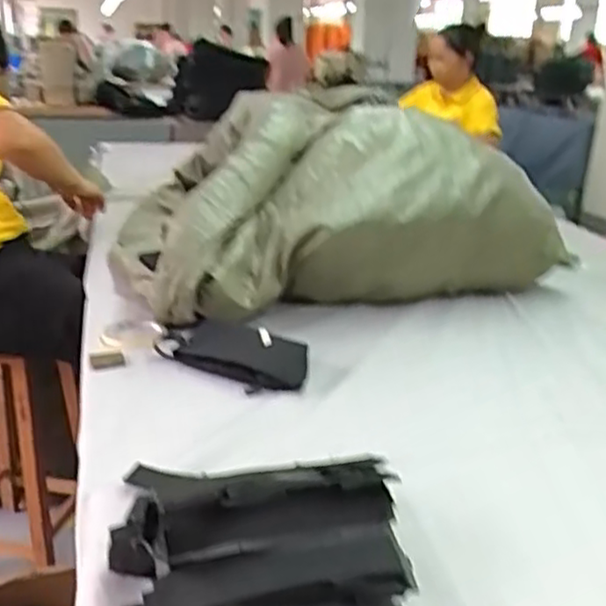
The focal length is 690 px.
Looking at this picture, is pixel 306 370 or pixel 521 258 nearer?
pixel 306 370

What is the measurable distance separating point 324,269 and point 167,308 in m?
0.27

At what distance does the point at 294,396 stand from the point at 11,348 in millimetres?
666

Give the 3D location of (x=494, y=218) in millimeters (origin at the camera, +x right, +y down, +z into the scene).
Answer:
(336, -149, 1214)

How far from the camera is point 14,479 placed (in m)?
1.71

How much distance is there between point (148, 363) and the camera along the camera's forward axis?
3.115 ft

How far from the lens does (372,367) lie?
930 mm

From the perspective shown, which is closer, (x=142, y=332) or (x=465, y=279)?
(x=142, y=332)

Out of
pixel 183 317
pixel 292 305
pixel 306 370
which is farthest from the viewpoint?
pixel 292 305

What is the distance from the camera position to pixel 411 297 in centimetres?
124.0

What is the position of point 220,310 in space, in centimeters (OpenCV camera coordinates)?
(-12.2, 1.1, 102.9)

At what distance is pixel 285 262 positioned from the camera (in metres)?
1.04

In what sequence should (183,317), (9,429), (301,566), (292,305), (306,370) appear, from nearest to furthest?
1. (301,566)
2. (306,370)
3. (183,317)
4. (292,305)
5. (9,429)

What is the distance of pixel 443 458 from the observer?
0.81 metres

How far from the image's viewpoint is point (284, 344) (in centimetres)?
93.5

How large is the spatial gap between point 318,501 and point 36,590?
0.87 metres

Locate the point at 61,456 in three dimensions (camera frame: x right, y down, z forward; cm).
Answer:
(-57.8, 36.8, 165.3)

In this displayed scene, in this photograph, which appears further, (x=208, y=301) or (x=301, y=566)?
(x=208, y=301)

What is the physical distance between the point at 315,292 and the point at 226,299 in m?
0.21

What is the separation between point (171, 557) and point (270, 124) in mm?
999

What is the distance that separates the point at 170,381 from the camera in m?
0.93

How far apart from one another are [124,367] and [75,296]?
355 mm

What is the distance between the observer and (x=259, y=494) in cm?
54.2
